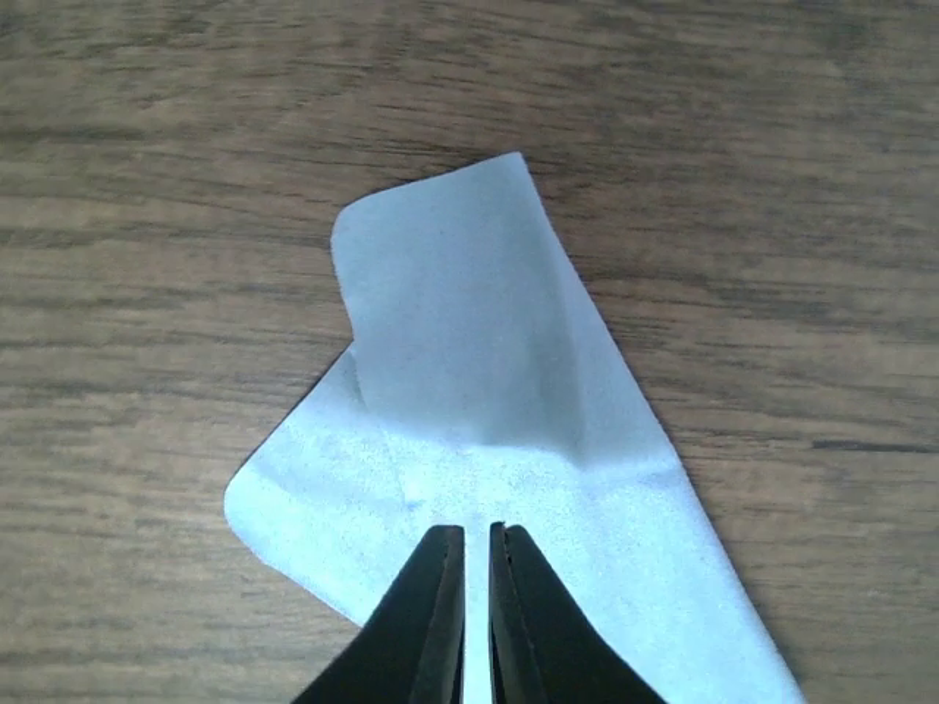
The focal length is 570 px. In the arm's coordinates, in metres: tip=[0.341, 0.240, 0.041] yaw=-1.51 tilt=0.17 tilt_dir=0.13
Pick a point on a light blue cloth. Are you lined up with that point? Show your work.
Light blue cloth: at (484, 402)
Going straight down, the gripper lands at: (477, 481)
Gap right in the image ~ 0.002 m
Gap up in the image ~ 0.018 m
Image right, in the arm's axes = (cos(yaw), sin(yaw)) = (cos(-1.51), sin(-1.51)) = (0.061, -0.998)
Image up, in the arm's axes = (-sin(yaw), cos(yaw)) = (0.998, 0.061)
Move = gap right * image right + gap up * image up = 0.002 * (0.061, -0.998) + 0.018 * (0.998, 0.061) = (0.018, -0.001) m
New position = tip + move = (0.341, 0.240) + (0.018, -0.001) = (0.359, 0.239) m
Length of the move = sqrt(0.018**2 + (-0.001)**2) = 0.018 m
Lined up (within 0.02 m)? 0.018 < 0.02, so yes
